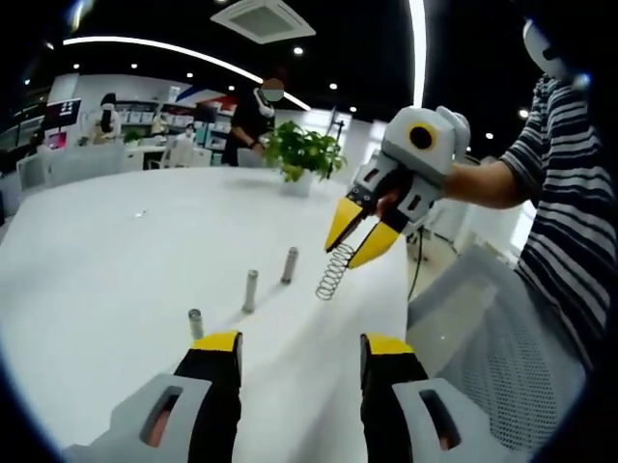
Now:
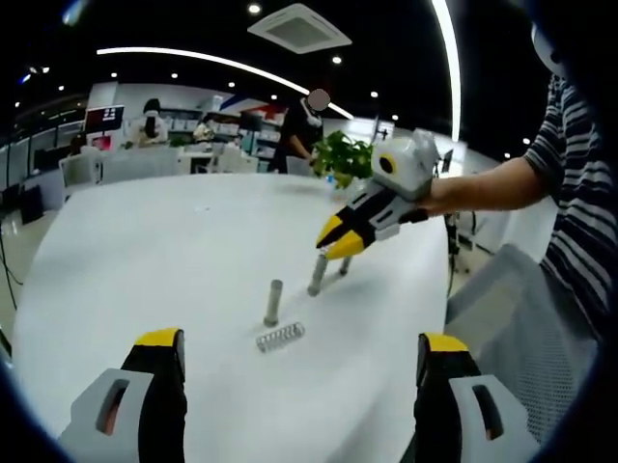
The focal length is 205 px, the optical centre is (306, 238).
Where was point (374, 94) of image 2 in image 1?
[333, 85]
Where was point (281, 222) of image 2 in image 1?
[222, 222]
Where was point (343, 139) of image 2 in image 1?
[294, 130]
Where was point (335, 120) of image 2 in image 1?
[289, 110]
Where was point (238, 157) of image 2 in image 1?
[190, 150]
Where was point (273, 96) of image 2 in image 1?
[231, 87]
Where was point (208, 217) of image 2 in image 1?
[145, 221]
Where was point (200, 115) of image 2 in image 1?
[156, 107]
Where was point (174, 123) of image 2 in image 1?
[130, 116]
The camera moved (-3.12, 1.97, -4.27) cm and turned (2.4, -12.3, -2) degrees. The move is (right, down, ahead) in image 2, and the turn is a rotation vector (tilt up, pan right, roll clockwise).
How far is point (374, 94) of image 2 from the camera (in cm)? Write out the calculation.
Match in image 1: (333, 85)
Lens distortion: too large to triangulate
Depth by eye ≈ 352.2 cm
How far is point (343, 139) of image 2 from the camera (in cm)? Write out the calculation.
Match in image 1: (294, 130)
Lens distortion: too large to triangulate
Depth by eye ≈ 88.7 cm
